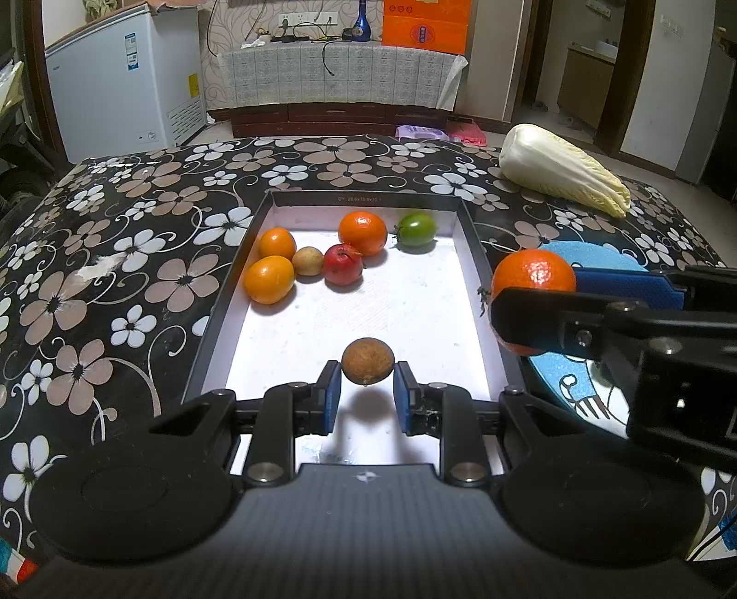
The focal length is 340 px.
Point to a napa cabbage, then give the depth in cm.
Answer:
(560, 171), 36.6 cm

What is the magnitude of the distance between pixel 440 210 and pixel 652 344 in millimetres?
261

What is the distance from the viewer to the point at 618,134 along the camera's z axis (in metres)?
1.92

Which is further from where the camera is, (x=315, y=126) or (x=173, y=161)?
(x=315, y=126)

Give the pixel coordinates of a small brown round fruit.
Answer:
(367,360)

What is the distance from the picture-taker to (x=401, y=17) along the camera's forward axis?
1241 millimetres

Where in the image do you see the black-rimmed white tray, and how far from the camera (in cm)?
[470,240], 26.2 cm

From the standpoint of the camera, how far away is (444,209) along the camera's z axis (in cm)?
29.9

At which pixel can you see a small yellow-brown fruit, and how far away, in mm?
(307, 261), 256 mm

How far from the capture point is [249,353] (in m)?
0.22

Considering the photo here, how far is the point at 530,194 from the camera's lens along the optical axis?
409 mm

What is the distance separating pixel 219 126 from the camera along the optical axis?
6.046 feet

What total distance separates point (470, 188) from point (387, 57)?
1372mm

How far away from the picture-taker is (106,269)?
270 mm

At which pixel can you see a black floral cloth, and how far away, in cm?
(138, 240), 30.4 cm

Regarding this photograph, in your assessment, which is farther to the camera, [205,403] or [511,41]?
[511,41]

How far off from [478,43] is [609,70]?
1.42 m

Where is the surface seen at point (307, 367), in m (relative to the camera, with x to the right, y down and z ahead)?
(-0.039, 0.049, 0.213)

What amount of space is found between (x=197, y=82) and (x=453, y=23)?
1.47 m

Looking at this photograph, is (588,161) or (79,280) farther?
(588,161)

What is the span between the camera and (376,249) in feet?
0.90

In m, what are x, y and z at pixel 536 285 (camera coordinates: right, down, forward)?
(0.059, -0.001, 0.111)

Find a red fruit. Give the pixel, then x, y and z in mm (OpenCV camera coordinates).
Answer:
[342,264], at (-18, -18, 247)
